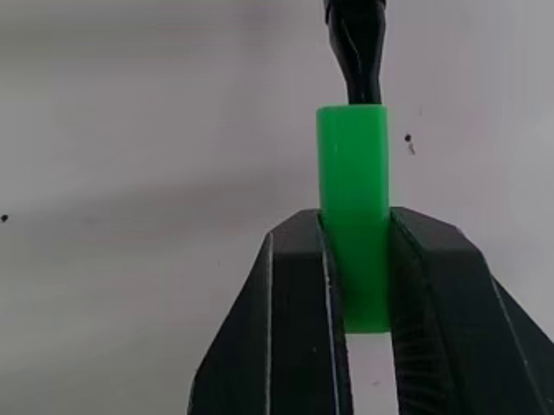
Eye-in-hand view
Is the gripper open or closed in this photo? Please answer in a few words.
Closed on a green object

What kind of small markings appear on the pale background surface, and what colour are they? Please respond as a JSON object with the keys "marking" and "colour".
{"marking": "specks", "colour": "black"}

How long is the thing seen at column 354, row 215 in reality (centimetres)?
3.3 cm

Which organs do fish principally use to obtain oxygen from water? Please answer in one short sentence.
Fish principally use their gills to obtain oxygen from water.

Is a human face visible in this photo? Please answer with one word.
No

